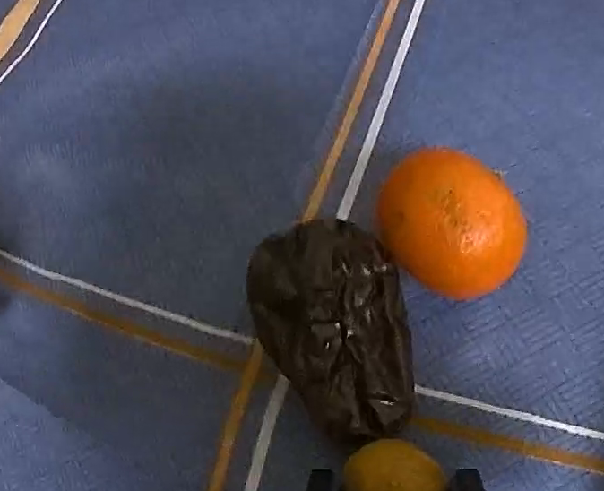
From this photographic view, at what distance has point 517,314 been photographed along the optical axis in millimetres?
134

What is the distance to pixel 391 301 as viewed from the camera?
124 millimetres

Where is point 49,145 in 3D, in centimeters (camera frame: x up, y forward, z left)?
(4.4, 20.9, 10.5)

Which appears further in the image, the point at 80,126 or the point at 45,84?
the point at 45,84

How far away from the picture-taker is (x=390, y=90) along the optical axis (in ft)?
0.579

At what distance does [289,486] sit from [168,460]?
3.5 centimetres

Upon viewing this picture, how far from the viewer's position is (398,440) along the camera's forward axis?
115 mm

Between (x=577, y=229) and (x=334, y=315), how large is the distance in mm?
75

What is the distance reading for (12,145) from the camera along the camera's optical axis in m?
0.217

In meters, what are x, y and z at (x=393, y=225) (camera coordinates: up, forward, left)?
(0.005, 0.124, -0.021)

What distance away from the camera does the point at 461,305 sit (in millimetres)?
139

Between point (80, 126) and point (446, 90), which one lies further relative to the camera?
point (80, 126)

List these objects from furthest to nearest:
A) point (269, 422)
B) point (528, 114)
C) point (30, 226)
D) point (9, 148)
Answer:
point (9, 148)
point (30, 226)
point (528, 114)
point (269, 422)

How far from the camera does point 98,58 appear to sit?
0.747ft

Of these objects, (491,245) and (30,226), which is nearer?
(491,245)

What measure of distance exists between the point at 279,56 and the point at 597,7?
0.401 feet

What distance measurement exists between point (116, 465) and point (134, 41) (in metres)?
0.175

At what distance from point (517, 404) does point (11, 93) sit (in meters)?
0.256

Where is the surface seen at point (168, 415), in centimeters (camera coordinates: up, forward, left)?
(-4.5, 14.4, 3.8)

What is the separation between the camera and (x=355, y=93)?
179mm

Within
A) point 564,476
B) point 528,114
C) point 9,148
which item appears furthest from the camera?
point 9,148

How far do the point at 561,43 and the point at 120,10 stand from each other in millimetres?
197

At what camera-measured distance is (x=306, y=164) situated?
171mm
